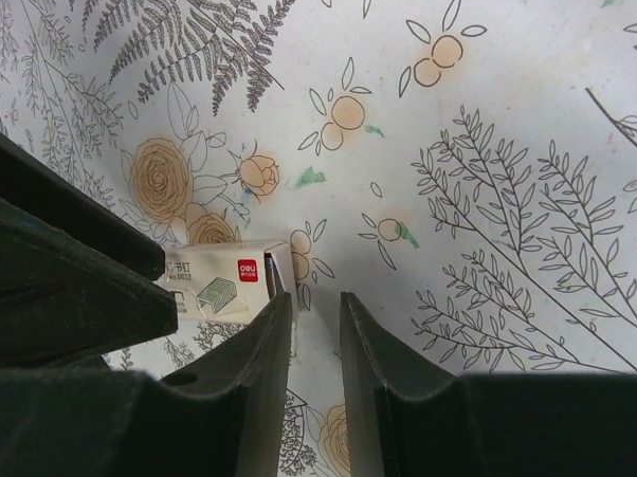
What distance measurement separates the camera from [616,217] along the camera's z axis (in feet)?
0.37

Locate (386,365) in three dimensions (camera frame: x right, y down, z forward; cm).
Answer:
(1.3, 2.5, 8.1)

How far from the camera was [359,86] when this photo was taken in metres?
0.14

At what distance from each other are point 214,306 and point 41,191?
0.235 feet

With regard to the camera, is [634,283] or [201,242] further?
[201,242]

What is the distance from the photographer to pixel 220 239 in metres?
0.18

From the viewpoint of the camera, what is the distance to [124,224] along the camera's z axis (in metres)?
0.15

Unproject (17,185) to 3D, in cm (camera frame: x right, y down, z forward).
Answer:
(-9.1, -1.6, 12.5)

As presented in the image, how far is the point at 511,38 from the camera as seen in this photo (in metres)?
0.12

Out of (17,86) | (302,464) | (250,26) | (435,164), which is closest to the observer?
(435,164)

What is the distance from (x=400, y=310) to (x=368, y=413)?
0.263 feet

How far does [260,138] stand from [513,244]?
0.326 feet

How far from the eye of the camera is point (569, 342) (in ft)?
0.40

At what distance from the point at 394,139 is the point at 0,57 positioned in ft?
0.79

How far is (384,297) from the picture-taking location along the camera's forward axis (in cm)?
14.9

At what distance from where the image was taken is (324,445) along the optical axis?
0.564 feet

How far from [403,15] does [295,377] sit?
14.0 centimetres

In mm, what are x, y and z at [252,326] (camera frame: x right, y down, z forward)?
(-17, 23, 107)

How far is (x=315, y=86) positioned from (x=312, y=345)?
99 millimetres

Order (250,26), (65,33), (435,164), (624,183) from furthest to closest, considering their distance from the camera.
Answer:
1. (65,33)
2. (250,26)
3. (435,164)
4. (624,183)

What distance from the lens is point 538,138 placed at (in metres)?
0.12

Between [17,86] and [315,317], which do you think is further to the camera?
[17,86]

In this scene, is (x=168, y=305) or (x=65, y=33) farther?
(x=65, y=33)
